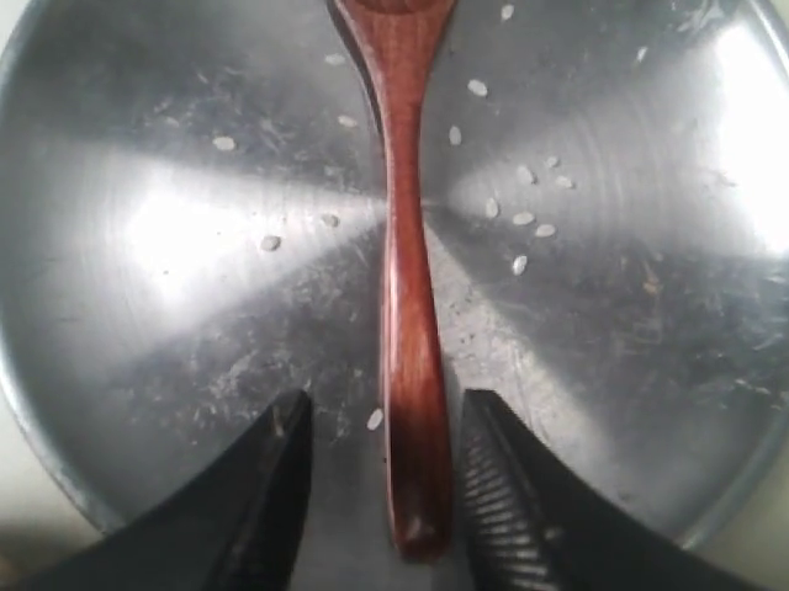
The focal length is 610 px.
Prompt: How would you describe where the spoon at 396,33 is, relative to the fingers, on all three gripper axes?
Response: 2 mm to the right, 74 mm up and 58 mm forward

